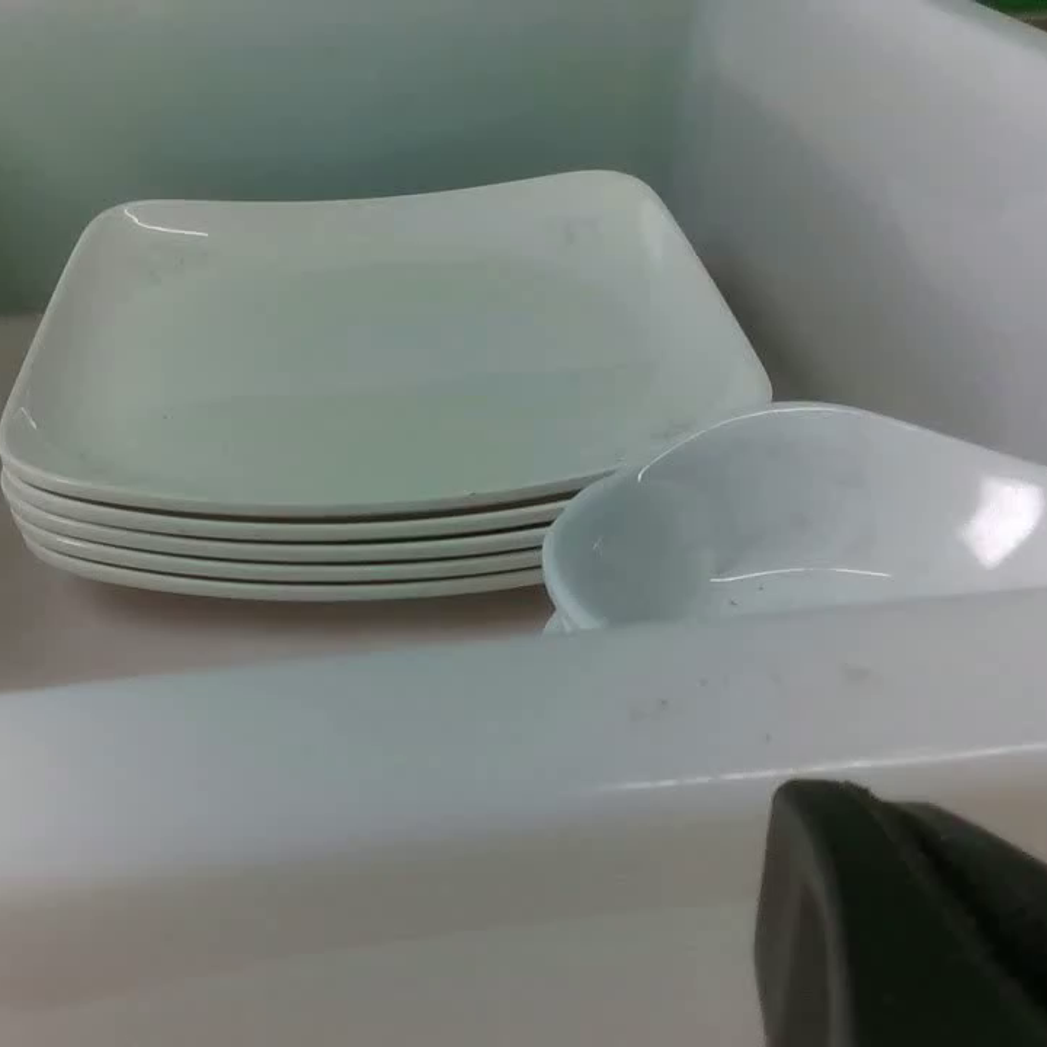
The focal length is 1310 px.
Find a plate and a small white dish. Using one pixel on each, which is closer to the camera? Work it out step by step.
Plate: pixel (141, 579), depth ≈ 37.2 cm
Small white dish: pixel (406, 354), depth ≈ 44.7 cm
Depths: 37.2 < 44.7
Closer: plate
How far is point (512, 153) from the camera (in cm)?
58.5
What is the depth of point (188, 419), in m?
0.415
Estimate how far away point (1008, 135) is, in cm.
35.6
